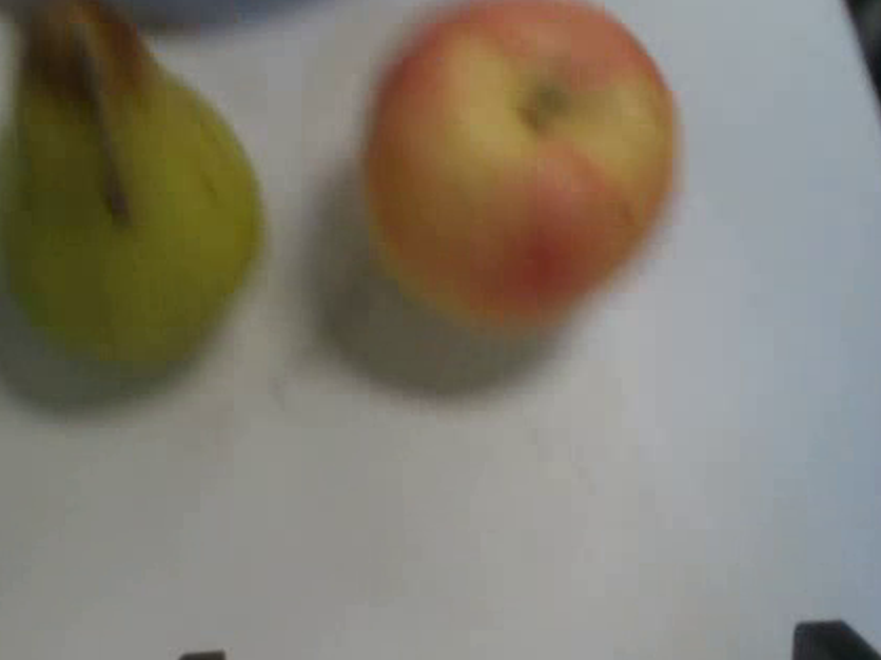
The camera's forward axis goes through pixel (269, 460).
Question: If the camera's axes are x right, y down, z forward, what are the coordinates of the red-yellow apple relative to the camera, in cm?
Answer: (6.2, -8.4, 31.2)

